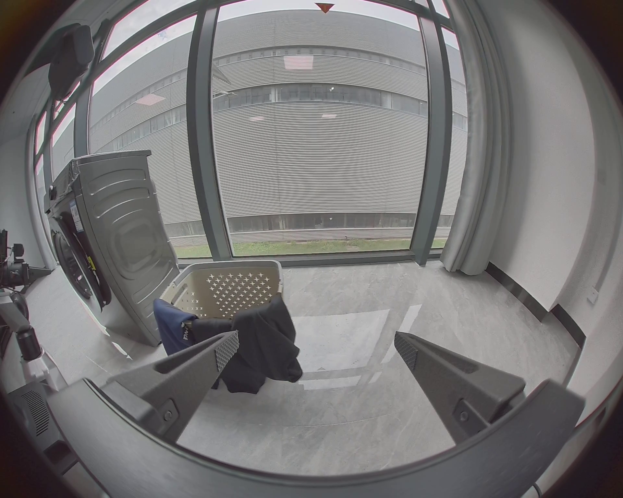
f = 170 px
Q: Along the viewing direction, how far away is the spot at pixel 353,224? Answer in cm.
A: 116.7 cm
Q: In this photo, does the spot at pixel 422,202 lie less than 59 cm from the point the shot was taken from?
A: no
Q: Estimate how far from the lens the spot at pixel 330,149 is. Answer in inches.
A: 36.6 in
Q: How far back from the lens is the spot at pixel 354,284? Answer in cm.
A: 100.2 cm
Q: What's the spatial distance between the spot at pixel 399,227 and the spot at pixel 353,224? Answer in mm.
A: 380 mm
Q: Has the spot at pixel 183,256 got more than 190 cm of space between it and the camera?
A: no
